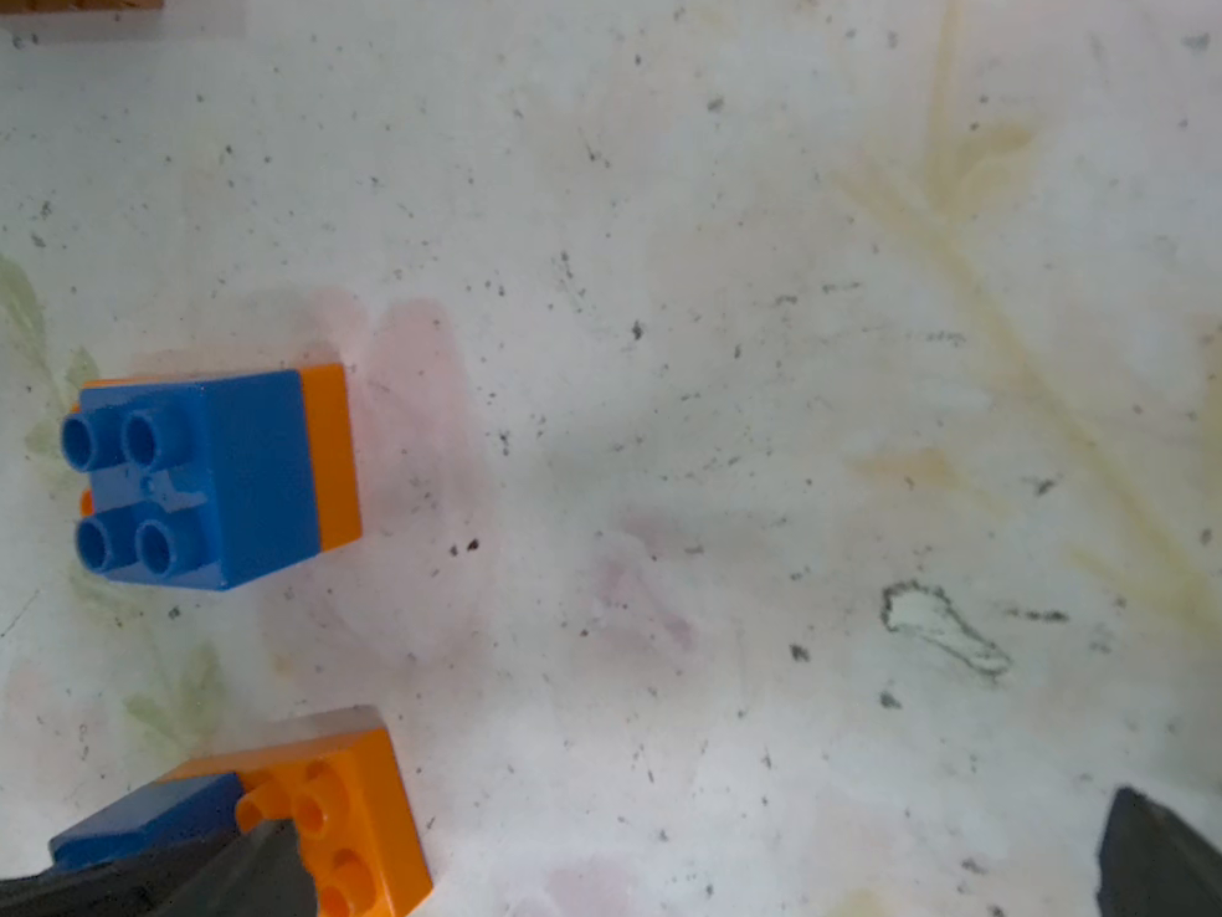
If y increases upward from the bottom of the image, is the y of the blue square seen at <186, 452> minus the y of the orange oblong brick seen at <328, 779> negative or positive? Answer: Positive
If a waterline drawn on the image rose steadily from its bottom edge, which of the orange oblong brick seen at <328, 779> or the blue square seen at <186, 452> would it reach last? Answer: The blue square
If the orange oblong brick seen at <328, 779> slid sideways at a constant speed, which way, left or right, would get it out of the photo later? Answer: Right
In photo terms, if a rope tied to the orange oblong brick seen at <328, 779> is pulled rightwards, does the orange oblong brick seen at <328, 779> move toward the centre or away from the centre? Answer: Toward the centre
